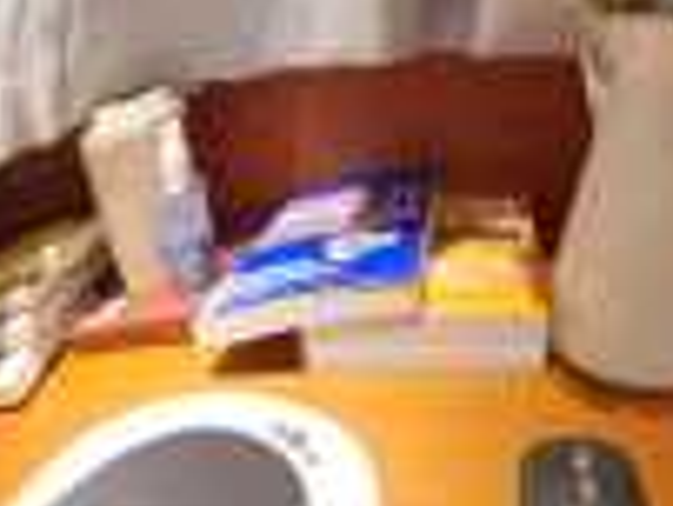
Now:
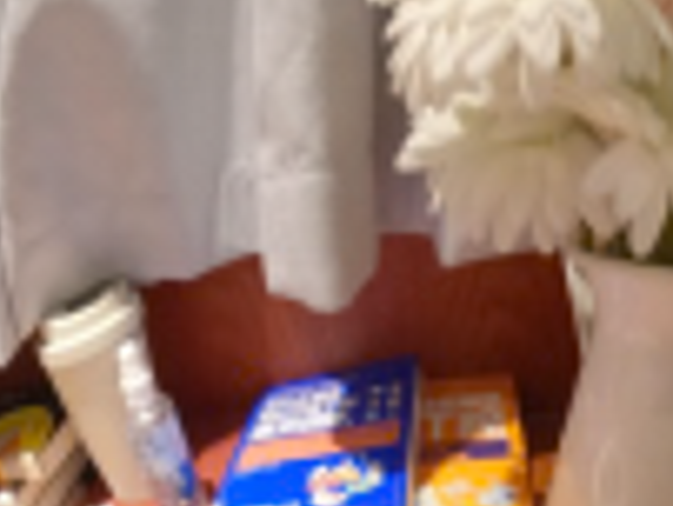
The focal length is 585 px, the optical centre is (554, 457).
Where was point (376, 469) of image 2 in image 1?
[393, 232]
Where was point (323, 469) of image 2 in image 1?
[341, 237]
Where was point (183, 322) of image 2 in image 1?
[220, 130]
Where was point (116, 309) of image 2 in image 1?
[163, 100]
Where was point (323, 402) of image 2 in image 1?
[343, 200]
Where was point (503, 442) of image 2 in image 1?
[515, 231]
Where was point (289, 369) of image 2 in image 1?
[313, 181]
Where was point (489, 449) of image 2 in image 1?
[501, 235]
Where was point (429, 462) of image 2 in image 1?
[443, 242]
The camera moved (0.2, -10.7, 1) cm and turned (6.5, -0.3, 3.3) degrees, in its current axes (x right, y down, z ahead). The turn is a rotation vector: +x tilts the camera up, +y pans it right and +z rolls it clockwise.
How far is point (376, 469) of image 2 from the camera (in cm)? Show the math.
In image 1: (393, 232)
Lens distortion: too large to triangulate
Depth ≈ 36.1 cm
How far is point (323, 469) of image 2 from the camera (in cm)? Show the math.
In image 1: (341, 237)
Lens distortion: too large to triangulate
Depth ≈ 36.5 cm
